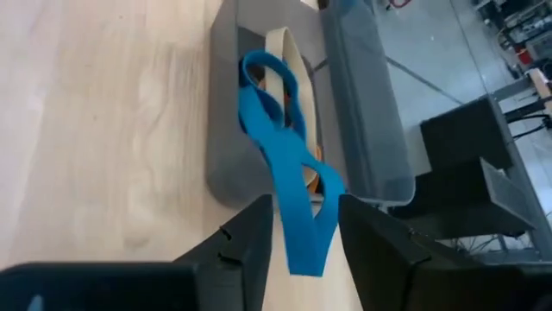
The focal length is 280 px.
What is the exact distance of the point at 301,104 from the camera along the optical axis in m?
0.240

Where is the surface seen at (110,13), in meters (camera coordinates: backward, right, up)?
(-0.198, -0.120, 0.104)

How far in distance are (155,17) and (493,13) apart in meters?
7.085

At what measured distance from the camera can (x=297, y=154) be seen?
140mm

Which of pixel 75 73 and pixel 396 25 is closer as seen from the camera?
pixel 75 73

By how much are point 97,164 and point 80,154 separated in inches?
0.41

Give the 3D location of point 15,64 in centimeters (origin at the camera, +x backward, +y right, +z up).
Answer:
(-15.5, -14.7, 5.2)

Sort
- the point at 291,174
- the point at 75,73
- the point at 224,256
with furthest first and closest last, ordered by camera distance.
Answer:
the point at 75,73
the point at 291,174
the point at 224,256

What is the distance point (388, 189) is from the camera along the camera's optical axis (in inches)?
8.38

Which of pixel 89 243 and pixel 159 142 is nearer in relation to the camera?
pixel 89 243

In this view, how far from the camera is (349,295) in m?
0.242

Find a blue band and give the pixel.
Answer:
(280, 164)

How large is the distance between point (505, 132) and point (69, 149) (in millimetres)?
2430

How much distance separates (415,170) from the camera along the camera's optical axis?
208.8 cm

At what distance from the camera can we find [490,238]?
2.054 meters

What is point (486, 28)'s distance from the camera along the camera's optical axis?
5260 mm

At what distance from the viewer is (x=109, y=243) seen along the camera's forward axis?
154 mm

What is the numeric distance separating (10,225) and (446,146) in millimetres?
2505
